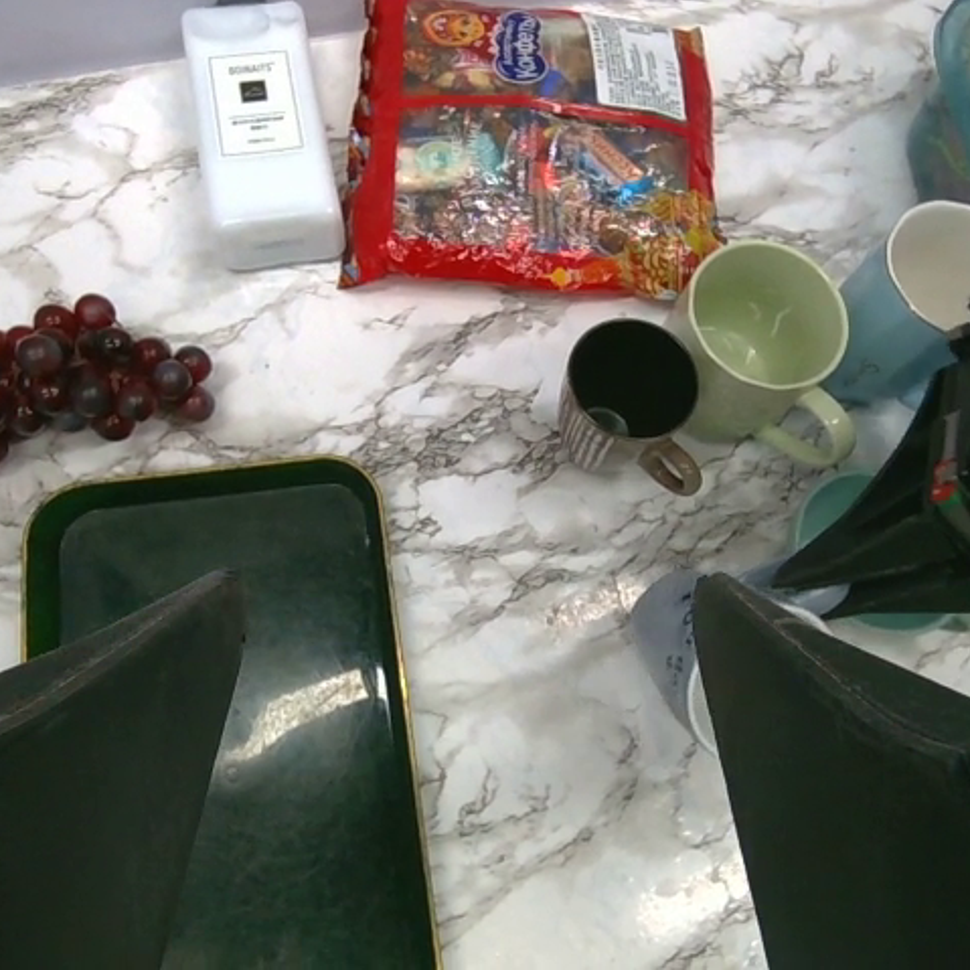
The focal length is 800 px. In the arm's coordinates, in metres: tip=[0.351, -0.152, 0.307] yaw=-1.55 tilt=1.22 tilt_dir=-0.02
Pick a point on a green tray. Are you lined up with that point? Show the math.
Green tray: pixel (308, 867)
Going straight down, the gripper lands at: (423, 712)
Error right in the picture ≈ -0.055 m
Error up in the picture ≈ -0.075 m
Picture right, in the arm's axes = (cos(yaw), sin(yaw)) = (cos(-1.55), sin(-1.55)) = (0.021, -1.000)
Picture up, in the arm's axes = (-sin(yaw), cos(yaw)) = (1.000, 0.021)
Move = error right × picture right + error up × picture up = -0.055 × (0.021, -1.000) + (-0.075) × (1.000, 0.021) = (-0.076, 0.053) m
Target = tip + move = (0.351, -0.152) + (-0.076, 0.053) = (0.275, -0.099) m
Length of the move = √((-0.076)² + 0.053²) = 0.093 m
Lined up (within 0.02 m)? 0.093 ≥ 0.02, so no
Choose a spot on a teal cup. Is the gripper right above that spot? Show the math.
Teal cup: pixel (831, 495)
Going straight down, the gripper lands at: (423, 712)
Error right in the picture ≈ 0.214 m
Error up in the picture ≈ 0.111 m
Picture right, in the arm's axes = (cos(yaw), sin(yaw)) = (cos(-1.55), sin(-1.55)) = (0.021, -1.000)
Picture up, in the arm's axes = (-sin(yaw), cos(yaw)) = (1.000, 0.021)
Move = error right × picture right + error up × picture up = 0.214 × (0.021, -1.000) + 0.111 × (1.000, 0.021) = (0.115, -0.212) m
Target = tip + move = (0.351, -0.152) + (0.115, -0.212) = (0.466, -0.364) m
Length of the move = √(0.115² + (-0.212)²) = 0.241 m
Lined up (within 0.02 m)? 0.241 ≥ 0.02, so no
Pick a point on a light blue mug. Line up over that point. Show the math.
Light blue mug: pixel (948, 250)
Going straight down, the gripper lands at: (423, 712)
Error right in the picture ≈ 0.278 m
Error up in the picture ≈ 0.240 m
Picture right, in the arm's axes = (cos(yaw), sin(yaw)) = (cos(-1.55), sin(-1.55)) = (0.021, -1.000)
Picture up, in the arm's axes = (-sin(yaw), cos(yaw)) = (1.000, 0.021)
Move = error right × picture right + error up × picture up = 0.278 × (0.021, -1.000) + 0.240 × (1.000, 0.021) = (0.246, -0.273) m
Target = tip + move = (0.351, -0.152) + (0.246, -0.273) = (0.597, -0.425) m
Length of the move = √(0.246² + (-0.273)²) = 0.367 m
Already lined up (within 0.02 m)? 0.367 ≥ 0.02, so no
